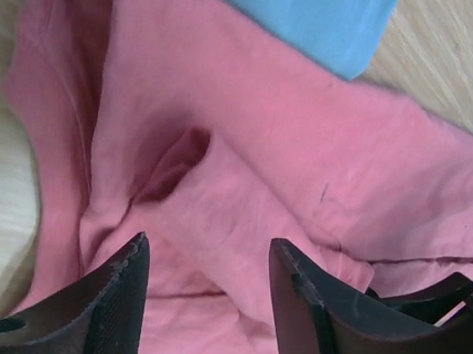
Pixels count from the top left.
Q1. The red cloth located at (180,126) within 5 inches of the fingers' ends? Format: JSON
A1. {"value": true}

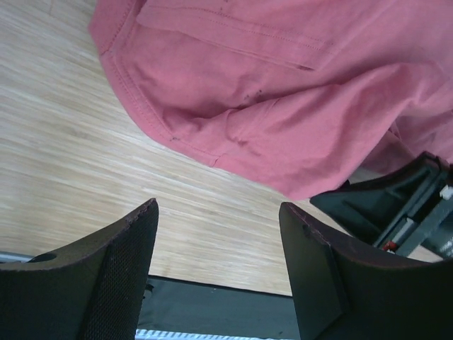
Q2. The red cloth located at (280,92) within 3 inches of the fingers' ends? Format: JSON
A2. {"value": false}

